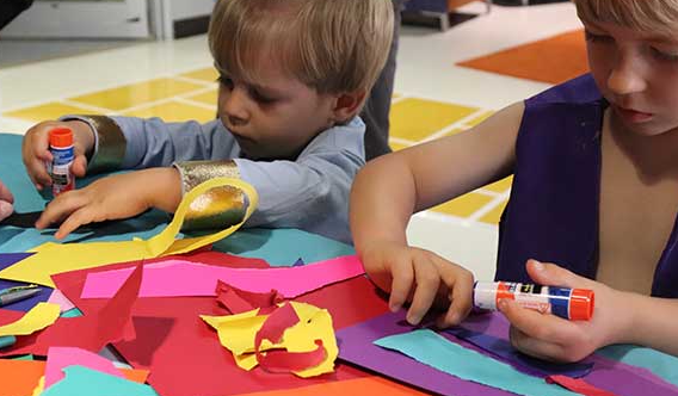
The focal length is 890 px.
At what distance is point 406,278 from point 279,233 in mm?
237

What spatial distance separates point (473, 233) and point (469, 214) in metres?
0.13

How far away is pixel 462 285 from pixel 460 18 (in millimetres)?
4857

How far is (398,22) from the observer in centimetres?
180

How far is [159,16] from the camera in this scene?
14.8 feet

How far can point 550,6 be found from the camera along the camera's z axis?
5.91m

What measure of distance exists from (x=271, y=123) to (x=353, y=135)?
0.36ft

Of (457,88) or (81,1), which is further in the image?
(81,1)

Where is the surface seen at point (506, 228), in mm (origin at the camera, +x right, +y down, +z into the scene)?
(193, 35, 1033)

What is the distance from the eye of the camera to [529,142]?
3.18 ft

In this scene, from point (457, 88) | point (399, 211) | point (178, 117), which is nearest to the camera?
point (399, 211)

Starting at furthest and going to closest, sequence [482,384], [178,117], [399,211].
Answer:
[178,117] → [399,211] → [482,384]

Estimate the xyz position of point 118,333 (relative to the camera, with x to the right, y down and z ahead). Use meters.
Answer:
(-0.16, 0.10, 0.66)

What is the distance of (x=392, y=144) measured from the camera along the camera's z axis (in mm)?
2808

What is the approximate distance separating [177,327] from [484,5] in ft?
18.1

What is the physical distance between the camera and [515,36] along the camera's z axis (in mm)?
4868

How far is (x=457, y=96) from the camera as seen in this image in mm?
3497

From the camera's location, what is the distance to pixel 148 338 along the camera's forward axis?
672 mm

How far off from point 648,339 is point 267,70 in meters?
0.58

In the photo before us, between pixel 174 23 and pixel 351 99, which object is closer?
pixel 351 99

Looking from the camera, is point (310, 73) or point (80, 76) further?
point (80, 76)

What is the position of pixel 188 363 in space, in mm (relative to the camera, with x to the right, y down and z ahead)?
(-107, 118, 635)

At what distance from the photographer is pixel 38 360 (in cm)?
64
